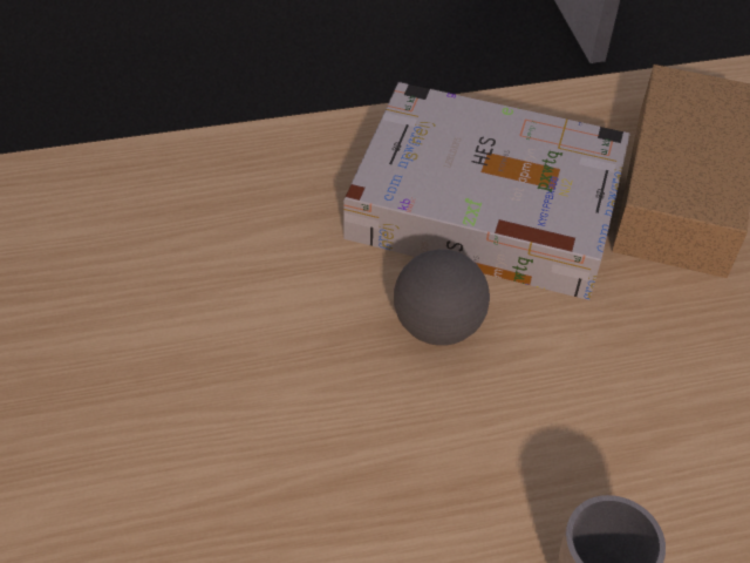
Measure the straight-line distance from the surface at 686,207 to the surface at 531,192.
Roughly 9.5cm
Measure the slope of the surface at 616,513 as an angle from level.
Roughly 89°
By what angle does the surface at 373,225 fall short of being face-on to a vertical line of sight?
Roughly 90°
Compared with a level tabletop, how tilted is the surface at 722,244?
Roughly 90°
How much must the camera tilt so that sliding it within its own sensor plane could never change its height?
Roughly 40°
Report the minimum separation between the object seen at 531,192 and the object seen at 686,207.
Roughly 0.6cm
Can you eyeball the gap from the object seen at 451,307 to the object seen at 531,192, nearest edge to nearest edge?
Roughly 2.1cm
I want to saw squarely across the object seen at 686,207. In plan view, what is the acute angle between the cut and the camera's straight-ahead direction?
Roughly 73°
